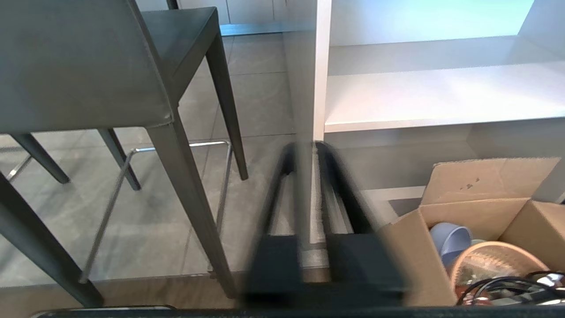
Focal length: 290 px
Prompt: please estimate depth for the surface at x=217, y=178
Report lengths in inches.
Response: about 40 inches

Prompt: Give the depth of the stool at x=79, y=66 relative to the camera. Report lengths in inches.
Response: about 12 inches

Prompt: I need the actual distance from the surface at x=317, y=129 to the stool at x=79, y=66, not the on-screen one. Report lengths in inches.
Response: about 13 inches

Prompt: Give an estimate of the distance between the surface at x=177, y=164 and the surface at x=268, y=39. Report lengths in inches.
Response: about 67 inches

